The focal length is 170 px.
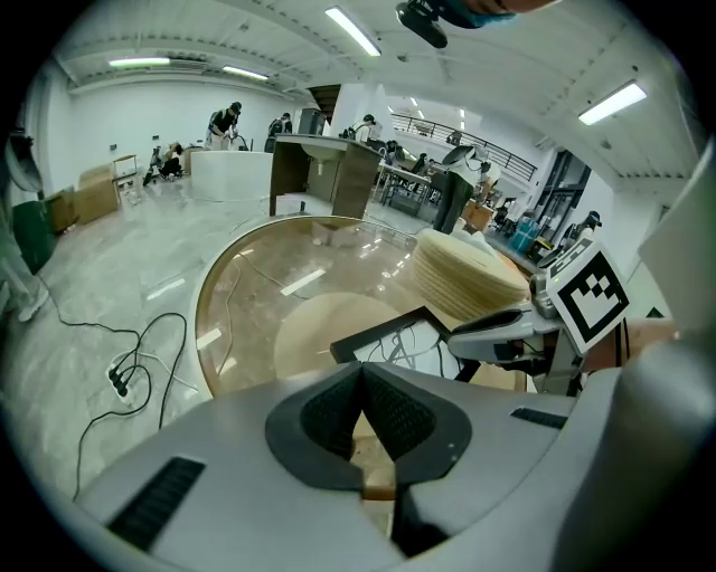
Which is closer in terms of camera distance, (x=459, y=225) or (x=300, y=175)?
(x=300, y=175)

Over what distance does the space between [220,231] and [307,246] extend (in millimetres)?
1176

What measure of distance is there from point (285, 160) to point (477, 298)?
1782 mm

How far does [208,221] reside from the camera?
3.854 ft

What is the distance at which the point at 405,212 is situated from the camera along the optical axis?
3.438 m

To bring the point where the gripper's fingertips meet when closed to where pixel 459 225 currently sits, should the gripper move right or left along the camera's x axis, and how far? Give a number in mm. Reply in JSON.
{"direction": "right", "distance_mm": 1580}

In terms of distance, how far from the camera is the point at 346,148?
0.895m

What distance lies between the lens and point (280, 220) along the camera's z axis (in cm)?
38.1

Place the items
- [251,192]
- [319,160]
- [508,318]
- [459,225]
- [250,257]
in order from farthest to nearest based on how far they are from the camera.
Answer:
[459,225] → [251,192] → [319,160] → [250,257] → [508,318]

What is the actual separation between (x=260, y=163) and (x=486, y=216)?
11.853 ft

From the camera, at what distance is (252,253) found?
0.318 m

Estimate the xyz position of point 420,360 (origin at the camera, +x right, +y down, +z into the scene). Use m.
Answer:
(0.071, 0.093, 0.185)

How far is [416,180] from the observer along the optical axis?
9.472ft

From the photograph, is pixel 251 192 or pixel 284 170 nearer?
pixel 284 170

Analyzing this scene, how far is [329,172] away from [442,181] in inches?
132.50

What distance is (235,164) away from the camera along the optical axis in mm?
1463

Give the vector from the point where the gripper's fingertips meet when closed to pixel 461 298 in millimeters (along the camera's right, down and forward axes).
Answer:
(154, -26, 137)

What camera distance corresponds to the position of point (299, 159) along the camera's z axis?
4.595 ft

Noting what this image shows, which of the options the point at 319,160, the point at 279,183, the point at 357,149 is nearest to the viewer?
the point at 357,149

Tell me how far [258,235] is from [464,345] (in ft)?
1.351

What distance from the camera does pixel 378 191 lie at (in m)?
3.609

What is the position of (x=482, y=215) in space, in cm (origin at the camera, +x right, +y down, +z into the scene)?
(218.3, -119.8, 252.3)

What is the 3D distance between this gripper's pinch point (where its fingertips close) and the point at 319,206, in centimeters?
160.9

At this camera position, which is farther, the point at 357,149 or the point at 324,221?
the point at 357,149

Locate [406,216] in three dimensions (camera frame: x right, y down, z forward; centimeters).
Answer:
(91.5, -130.2, 315.5)

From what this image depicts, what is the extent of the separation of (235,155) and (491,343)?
249.9 centimetres
